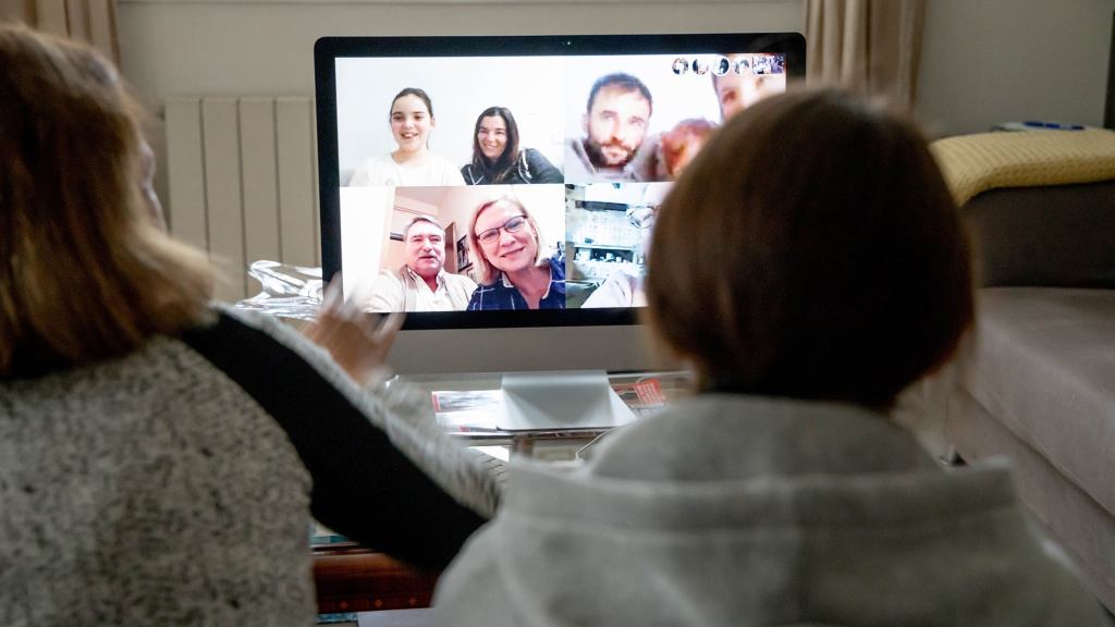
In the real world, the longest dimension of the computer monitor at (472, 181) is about 0.67 metres.
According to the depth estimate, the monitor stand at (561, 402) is 2.32 metres from the camera.
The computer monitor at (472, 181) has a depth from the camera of 2.27 metres.
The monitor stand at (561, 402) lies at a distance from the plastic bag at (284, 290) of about 0.65 metres.
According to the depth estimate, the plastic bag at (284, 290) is 2.78 metres from the camera.
